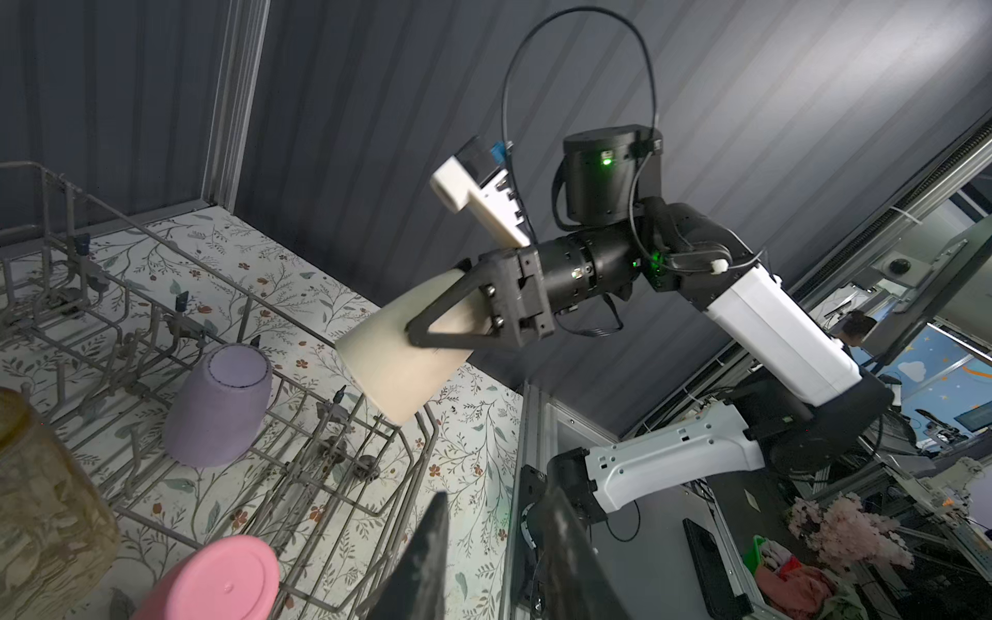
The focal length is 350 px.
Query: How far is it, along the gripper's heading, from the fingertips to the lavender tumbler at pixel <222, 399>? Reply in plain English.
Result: Roughly 173 mm.
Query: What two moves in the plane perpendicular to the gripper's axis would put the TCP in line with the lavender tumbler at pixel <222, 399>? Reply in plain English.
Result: Shift 236 mm left and 112 mm down.
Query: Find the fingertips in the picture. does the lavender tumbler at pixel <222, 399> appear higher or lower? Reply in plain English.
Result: In the picture, the lavender tumbler at pixel <222, 399> appears higher than the fingertips.
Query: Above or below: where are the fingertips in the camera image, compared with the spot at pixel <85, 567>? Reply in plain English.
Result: In the camera image, the fingertips are above the spot at pixel <85, 567>.
